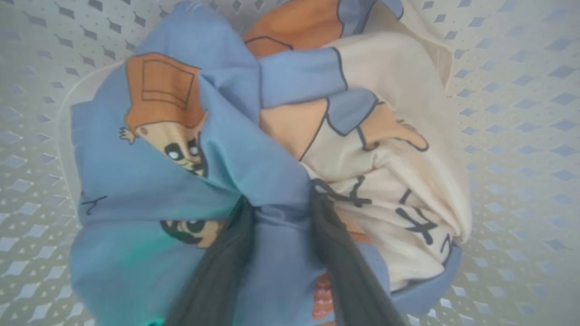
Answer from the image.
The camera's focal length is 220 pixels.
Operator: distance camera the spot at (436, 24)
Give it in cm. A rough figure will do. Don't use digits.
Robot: sixteen centimetres
